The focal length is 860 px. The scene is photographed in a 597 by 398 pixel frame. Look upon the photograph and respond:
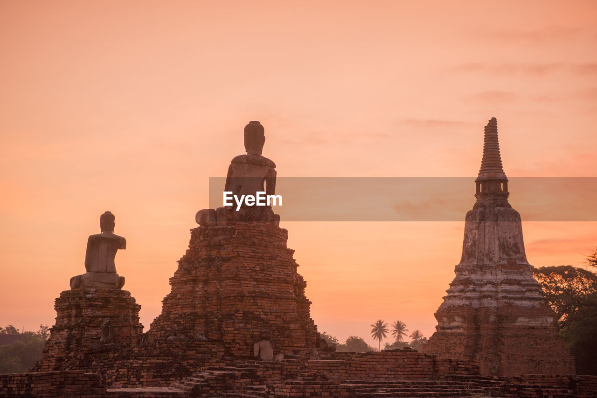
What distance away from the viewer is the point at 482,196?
42.6 m

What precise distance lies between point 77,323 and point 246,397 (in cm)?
861

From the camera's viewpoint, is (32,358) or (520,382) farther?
(32,358)

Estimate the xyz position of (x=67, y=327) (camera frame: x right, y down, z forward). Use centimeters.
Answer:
(-678, 377, 2536)

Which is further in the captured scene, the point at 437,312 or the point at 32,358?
the point at 32,358

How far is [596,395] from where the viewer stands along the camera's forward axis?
1988 centimetres

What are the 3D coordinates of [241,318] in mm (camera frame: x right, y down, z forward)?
(-1494, 3117, 22578)

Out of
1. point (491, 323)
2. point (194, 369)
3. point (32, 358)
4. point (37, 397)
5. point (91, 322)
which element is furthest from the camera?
point (32, 358)

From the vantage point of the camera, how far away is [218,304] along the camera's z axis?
23.0 metres

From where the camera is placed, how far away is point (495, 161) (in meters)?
42.2

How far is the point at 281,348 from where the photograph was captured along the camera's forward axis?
22422 mm

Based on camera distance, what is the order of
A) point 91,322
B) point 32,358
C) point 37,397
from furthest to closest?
point 32,358
point 91,322
point 37,397

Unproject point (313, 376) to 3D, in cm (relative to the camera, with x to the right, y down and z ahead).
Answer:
(32, 383, 1861)

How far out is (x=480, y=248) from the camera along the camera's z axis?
136ft

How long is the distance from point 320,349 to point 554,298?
32.6m

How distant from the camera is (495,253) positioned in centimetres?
4091

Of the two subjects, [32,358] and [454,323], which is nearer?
[454,323]

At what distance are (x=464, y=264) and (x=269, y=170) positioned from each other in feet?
62.1

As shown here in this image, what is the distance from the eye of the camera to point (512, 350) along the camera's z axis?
38625mm

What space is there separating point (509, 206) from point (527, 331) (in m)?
6.36

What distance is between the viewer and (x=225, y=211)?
80.1 feet

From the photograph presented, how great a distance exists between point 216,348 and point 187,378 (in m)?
1.49

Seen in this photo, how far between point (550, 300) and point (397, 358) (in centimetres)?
3578
